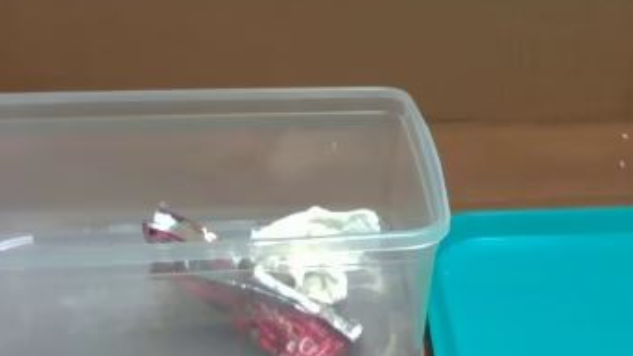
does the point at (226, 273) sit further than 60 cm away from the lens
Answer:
No
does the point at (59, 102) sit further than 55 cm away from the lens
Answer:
No
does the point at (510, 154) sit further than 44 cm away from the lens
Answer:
Yes
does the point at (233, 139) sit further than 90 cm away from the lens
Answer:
No
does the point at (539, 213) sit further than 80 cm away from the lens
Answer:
No
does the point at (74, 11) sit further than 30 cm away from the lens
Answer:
Yes
